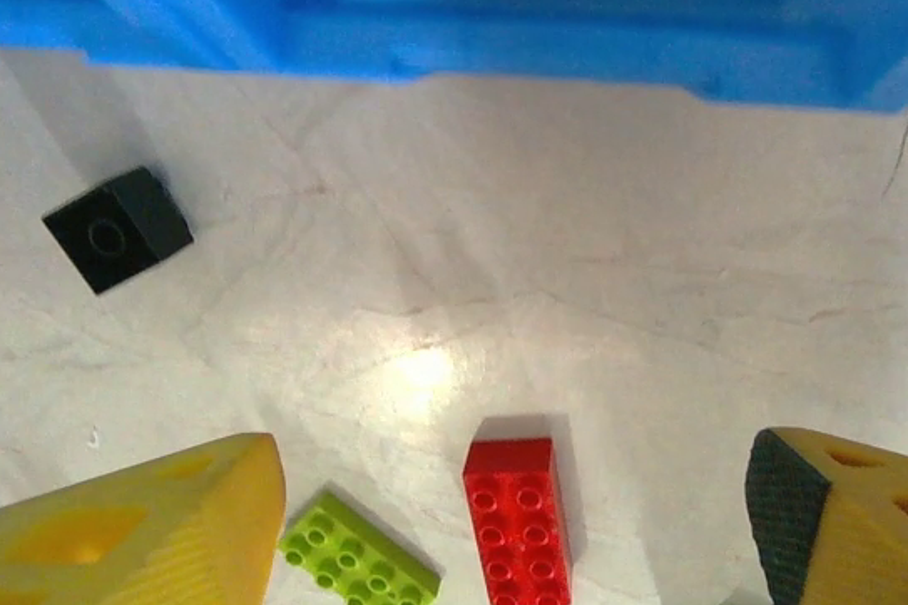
Input: What is the remaining forward travel for the fingers to reach the black cube (cm)? Roughly is fine.
Output: 12 centimeters.
Input: How far ahead along the tool axis is the lime-green lego near [351, 560] from the TCP (cm)? Roughly is fine.
Output: 11 centimeters.
Input: How far off is the red lego near [510, 475] from the hand's fingertips (cm)? Roughly is fine.
Output: 15 centimeters.
Input: need to line up on the lime-green lego near [351, 560], how much each way
Answer in cm. Roughly is fine.
Output: 6 centimeters to the left, 17 centimeters down.
Input: Identify whether the black cube is left or right of the gripper in the image.
Output: Left.
